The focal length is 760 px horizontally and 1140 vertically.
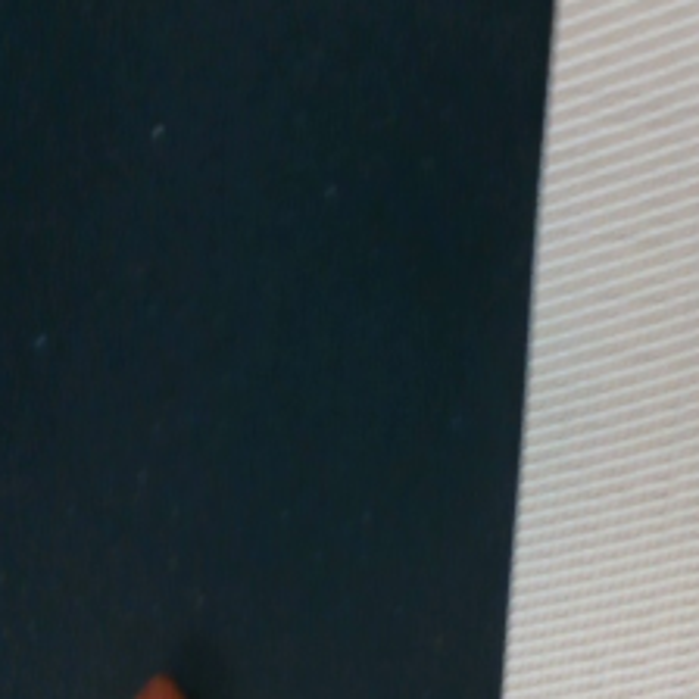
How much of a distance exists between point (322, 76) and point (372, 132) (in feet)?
0.040

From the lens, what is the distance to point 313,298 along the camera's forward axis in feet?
0.520

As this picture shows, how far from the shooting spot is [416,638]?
0.557ft

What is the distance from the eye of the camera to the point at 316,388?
0.531 feet

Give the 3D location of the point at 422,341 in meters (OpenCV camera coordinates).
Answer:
(0.013, -0.001, 0.158)

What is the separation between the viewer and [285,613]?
0.564 feet

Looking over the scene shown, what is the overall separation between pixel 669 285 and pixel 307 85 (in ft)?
0.247

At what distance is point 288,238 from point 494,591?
67 millimetres

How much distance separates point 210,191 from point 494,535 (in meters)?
0.076

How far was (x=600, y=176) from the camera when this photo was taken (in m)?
0.148

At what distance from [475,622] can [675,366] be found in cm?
5.5

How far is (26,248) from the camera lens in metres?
0.163

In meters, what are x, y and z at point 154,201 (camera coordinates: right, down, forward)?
(-0.042, -0.020, 0.158)

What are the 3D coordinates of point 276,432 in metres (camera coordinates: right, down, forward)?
(-0.018, 0.012, 0.164)

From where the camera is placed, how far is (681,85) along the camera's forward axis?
5.67 inches

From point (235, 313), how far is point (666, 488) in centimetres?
9.2

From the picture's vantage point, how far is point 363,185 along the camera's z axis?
0.153 m

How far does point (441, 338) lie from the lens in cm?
15.7
